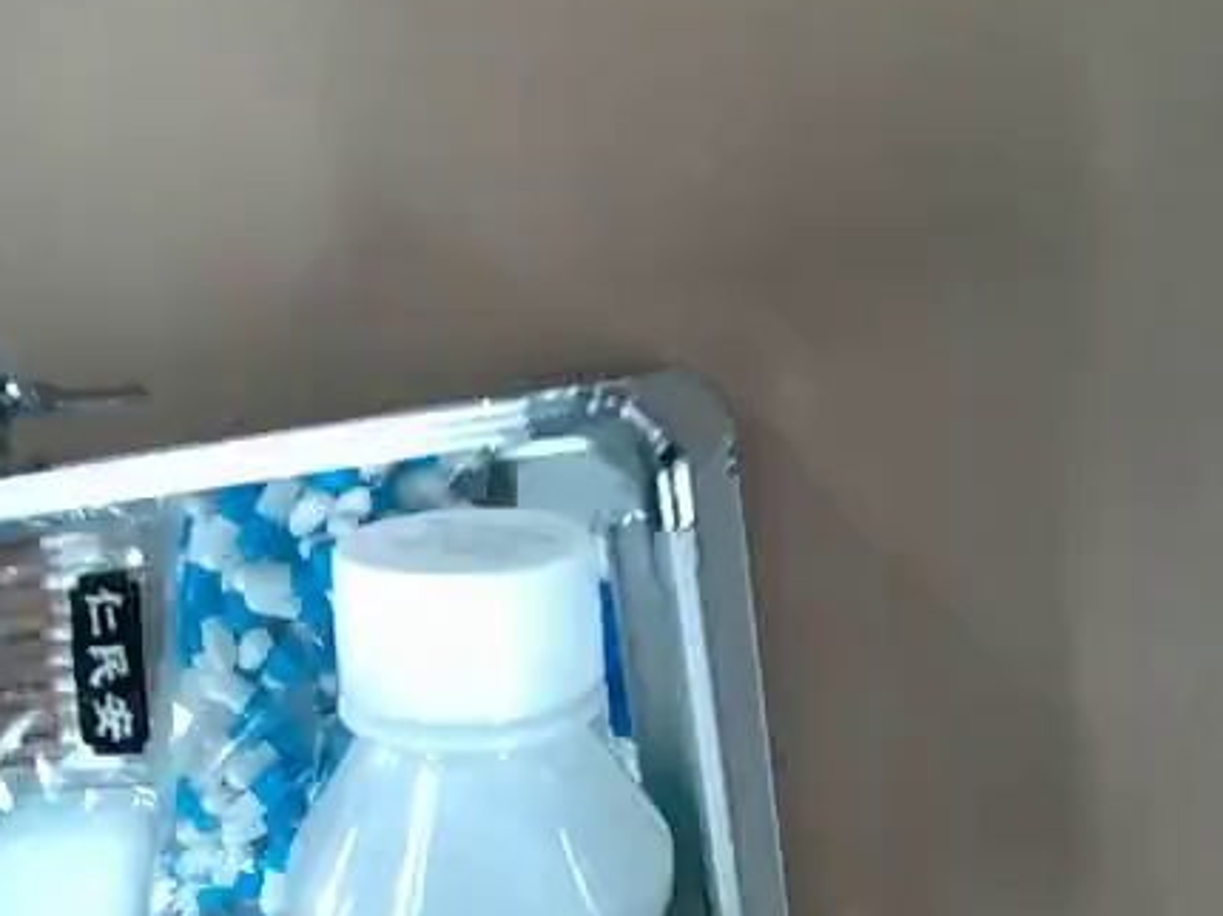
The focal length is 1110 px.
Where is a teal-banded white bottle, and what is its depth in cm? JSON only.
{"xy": [479, 897], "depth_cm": 10.7}
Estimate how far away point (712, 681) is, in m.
0.145
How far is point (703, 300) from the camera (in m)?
0.249
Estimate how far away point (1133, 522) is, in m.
0.243
